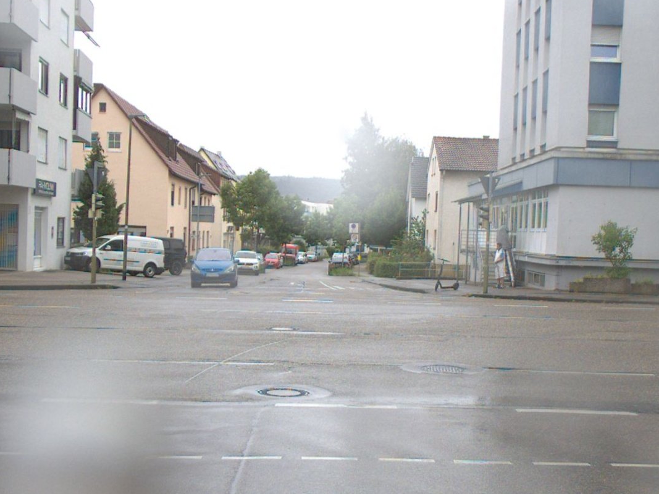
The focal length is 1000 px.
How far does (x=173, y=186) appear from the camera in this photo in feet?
221

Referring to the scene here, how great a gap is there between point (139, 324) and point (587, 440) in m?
13.0

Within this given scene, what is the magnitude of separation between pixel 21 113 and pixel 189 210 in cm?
3822

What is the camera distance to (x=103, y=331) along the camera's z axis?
19969 millimetres

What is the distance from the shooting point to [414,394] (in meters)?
13.2

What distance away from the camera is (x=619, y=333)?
2129 centimetres

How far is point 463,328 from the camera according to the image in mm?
21727

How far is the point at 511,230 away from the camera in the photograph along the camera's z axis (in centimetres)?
4815

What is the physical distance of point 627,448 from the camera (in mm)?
9629

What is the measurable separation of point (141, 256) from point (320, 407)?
36488mm

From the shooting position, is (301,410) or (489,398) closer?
(301,410)

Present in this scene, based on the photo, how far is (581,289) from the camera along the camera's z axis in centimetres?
3441

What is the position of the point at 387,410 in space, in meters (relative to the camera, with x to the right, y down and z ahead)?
(0.69, 1.85, 11.79)

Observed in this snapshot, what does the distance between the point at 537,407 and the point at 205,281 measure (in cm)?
2665

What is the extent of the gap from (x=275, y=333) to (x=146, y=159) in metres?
47.6

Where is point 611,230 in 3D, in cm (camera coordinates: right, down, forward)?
(943, -51, 3342)

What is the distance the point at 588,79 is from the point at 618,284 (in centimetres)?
812

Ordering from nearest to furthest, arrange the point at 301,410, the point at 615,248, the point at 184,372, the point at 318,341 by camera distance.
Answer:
the point at 301,410 → the point at 184,372 → the point at 318,341 → the point at 615,248

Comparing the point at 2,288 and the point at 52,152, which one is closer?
the point at 2,288

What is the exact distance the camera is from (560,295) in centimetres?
3242

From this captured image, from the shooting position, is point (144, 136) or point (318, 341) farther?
point (144, 136)

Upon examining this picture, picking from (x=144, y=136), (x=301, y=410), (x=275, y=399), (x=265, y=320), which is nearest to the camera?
(x=301, y=410)

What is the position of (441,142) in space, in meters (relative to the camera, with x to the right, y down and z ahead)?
(8.75, -7.74, 78.15)
